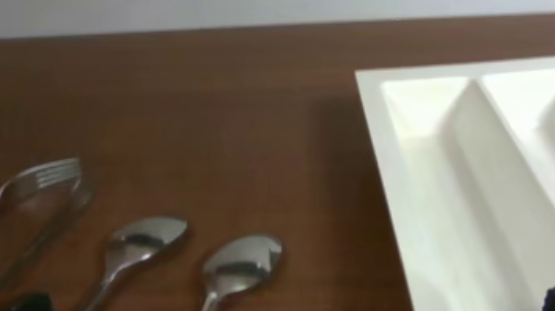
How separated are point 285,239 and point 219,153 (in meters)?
0.114

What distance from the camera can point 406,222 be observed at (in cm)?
27.7

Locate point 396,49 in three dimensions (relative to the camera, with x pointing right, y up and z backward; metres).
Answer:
(0.130, 0.116, -0.546)

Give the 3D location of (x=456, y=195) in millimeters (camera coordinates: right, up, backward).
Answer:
(127, -28, -357)

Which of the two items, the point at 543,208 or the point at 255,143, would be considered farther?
the point at 255,143

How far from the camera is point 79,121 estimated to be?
48.8cm

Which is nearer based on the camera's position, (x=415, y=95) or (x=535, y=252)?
(x=535, y=252)

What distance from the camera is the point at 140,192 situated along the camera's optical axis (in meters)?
0.398

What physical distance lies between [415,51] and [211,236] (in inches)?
12.45

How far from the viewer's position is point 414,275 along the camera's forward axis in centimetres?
24.8

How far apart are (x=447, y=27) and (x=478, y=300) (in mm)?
379

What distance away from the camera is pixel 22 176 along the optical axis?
42.3 centimetres

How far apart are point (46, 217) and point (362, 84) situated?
258mm

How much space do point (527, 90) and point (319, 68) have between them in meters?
0.208

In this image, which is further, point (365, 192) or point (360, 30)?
point (360, 30)

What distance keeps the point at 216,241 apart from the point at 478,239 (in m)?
0.172

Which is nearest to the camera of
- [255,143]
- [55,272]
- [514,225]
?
[514,225]

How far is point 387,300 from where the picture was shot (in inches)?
11.68

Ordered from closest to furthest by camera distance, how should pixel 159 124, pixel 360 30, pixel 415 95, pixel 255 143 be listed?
pixel 415 95, pixel 255 143, pixel 159 124, pixel 360 30

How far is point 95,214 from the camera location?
0.381 metres

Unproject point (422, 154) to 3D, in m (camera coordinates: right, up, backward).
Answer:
(0.113, 0.001, -0.394)

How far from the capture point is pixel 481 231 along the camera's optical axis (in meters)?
0.329

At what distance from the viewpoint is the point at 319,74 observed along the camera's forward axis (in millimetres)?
516
